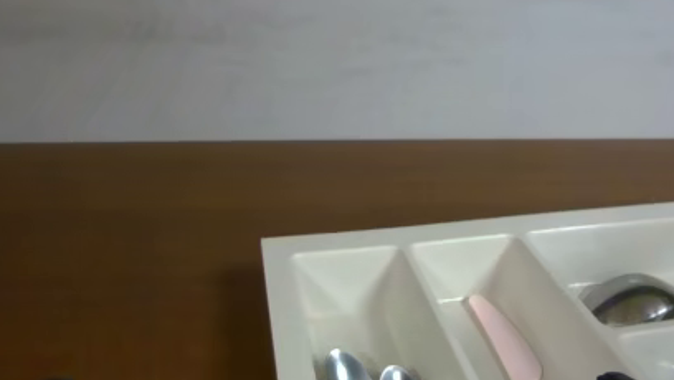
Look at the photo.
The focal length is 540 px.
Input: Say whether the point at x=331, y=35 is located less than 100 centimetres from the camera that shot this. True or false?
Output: True.
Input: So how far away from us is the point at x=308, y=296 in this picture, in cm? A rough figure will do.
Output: 35 centimetres.
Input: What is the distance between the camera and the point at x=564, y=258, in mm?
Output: 379 millimetres.
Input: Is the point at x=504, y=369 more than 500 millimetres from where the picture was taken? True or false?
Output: False.
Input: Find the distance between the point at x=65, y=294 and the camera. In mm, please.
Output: 373 millimetres.
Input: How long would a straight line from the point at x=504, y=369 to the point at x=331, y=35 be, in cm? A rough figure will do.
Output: 38 centimetres.
